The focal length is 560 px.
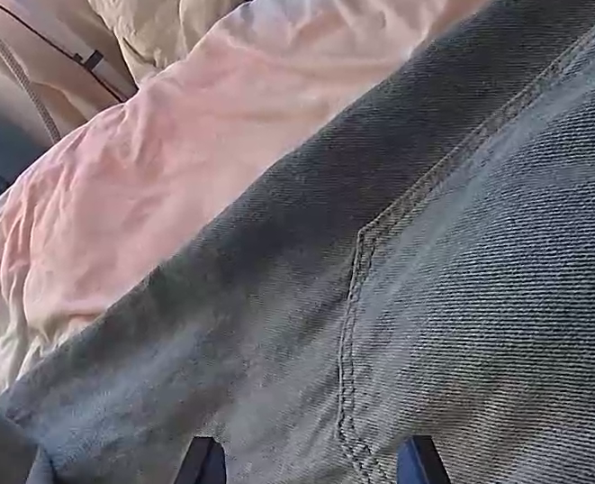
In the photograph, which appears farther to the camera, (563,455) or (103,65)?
(103,65)

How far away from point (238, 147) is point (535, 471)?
269 mm

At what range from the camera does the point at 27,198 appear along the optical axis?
497 mm

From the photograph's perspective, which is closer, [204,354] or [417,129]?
[417,129]

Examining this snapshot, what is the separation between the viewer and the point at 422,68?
0.611 ft

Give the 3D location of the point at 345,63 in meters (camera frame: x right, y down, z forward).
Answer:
(0.028, -0.106, 0.314)

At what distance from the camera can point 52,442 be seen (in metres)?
0.275

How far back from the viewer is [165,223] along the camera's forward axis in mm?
356

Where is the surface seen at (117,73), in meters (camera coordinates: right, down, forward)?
(-0.434, -0.417, 1.249)

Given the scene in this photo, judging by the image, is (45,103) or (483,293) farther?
(45,103)

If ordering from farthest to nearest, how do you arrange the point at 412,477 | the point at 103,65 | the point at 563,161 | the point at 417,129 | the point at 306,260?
the point at 103,65, the point at 306,260, the point at 417,129, the point at 563,161, the point at 412,477

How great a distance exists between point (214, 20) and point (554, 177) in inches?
31.97

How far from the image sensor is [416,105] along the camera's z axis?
19.0 centimetres

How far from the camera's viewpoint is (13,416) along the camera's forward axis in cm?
30.8

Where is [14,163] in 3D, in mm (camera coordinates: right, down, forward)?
(-938, -283, 1657)

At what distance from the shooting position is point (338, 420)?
181 millimetres

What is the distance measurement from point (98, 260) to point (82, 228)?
44 mm

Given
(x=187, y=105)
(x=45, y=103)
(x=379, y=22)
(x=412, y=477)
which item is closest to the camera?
(x=412, y=477)

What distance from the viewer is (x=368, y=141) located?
0.202 m

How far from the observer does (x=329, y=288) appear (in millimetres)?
211

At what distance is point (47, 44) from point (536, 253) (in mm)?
1411

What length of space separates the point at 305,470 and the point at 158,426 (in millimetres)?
90

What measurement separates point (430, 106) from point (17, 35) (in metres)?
1.326
